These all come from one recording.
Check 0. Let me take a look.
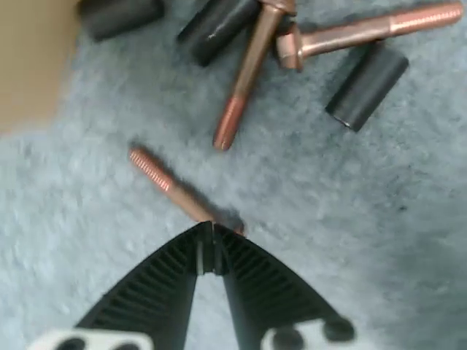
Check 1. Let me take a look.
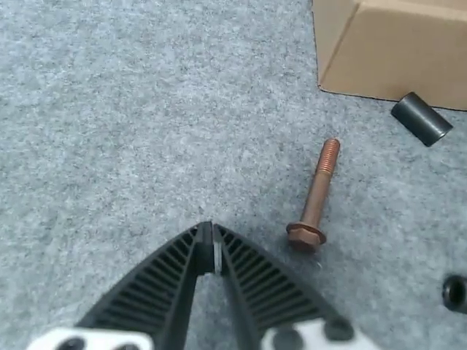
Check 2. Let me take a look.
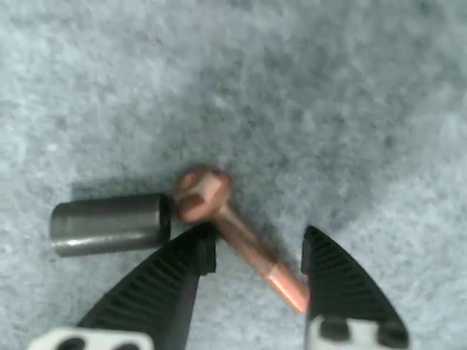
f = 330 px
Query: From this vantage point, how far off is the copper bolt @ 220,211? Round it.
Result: 11 cm
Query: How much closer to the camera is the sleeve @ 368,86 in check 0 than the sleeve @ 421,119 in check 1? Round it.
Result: 7 cm
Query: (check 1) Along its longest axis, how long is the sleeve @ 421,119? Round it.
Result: 3 cm
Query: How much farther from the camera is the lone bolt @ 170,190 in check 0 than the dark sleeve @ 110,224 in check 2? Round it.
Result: 6 cm
